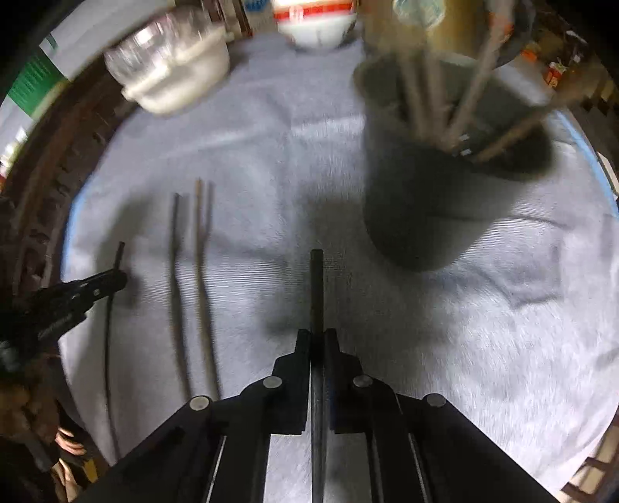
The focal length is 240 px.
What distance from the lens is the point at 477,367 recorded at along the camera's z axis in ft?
0.36

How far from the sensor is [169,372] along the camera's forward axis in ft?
0.48

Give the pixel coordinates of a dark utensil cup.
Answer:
[430,193]

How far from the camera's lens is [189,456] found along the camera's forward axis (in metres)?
0.04

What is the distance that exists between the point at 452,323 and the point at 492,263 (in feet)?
0.17

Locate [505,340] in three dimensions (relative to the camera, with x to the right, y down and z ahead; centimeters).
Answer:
(11.9, 4.2, 10.8)

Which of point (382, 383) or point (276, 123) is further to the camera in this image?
point (276, 123)

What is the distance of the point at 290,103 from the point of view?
19.8 cm

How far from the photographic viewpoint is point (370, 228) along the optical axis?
0.453ft

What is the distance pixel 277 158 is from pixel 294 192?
0.04 metres

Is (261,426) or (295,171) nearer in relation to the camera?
(261,426)

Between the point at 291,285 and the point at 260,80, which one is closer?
the point at 291,285

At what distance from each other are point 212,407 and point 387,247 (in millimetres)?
114

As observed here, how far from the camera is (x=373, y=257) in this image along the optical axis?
140mm

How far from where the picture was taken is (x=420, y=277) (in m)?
0.13

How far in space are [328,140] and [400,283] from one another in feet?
0.42

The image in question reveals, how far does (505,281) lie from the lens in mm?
117

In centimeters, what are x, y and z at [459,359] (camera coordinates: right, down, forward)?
(8.5, 5.1, 11.4)
